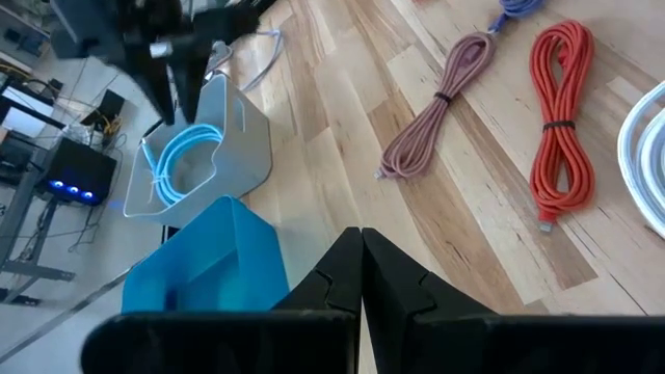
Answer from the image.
is the robot's hand on the left or right of the white bin at pixel column 222, row 169 in this shot? Right.
which vertical way in the frame should the gripper move to stay clear of the teal plastic bin at pixel column 213, row 270? Up.
Which way do we move the teal plastic bin at pixel column 213, row 270 to line it up with the gripper, right or left in the photo? Right.
The white bin at pixel column 222, row 169 won't move. To reach it, does the teal plastic bin at pixel column 213, row 270 go up or down in the image? Up.
